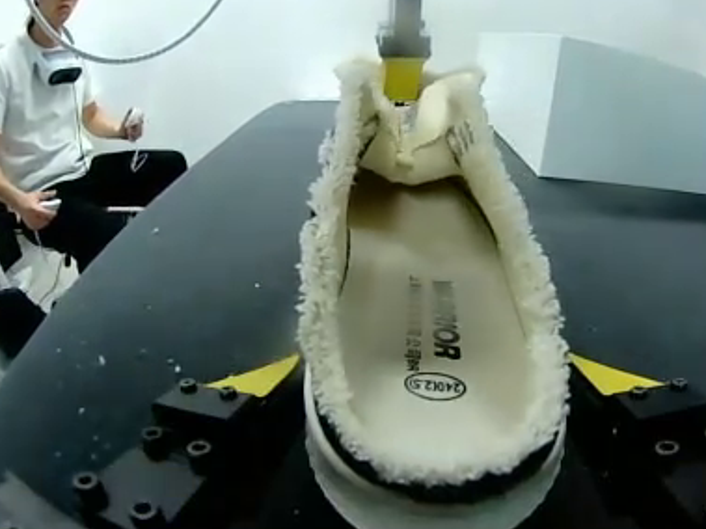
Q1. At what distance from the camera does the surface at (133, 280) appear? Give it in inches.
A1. 8.0 inches

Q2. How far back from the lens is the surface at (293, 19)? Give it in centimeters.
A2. 123.6 centimeters

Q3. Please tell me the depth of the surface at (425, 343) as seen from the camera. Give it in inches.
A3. 4.7 inches

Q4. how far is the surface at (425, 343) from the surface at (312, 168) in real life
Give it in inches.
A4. 10.4 inches

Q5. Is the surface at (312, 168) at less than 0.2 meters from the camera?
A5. no

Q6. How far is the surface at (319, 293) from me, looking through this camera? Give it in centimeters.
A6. 9.9 centimeters

